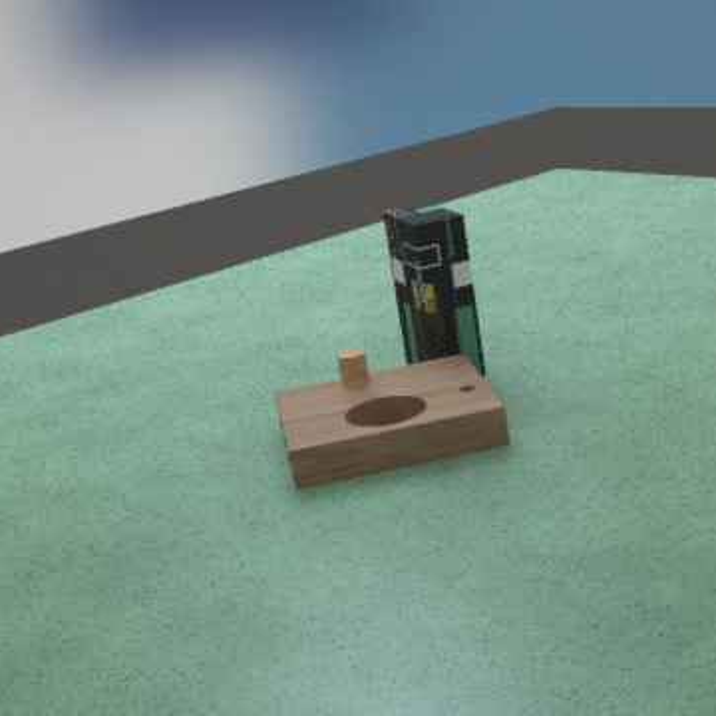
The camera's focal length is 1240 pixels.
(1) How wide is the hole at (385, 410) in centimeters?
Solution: 5 cm
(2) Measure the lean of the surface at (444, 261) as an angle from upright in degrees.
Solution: 0 degrees
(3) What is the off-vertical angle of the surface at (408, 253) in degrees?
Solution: 1 degree
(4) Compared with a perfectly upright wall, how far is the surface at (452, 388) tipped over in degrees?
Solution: 89 degrees
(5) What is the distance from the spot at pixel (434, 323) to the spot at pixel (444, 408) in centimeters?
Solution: 11 cm
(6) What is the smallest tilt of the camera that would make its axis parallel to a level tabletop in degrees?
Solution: 17 degrees
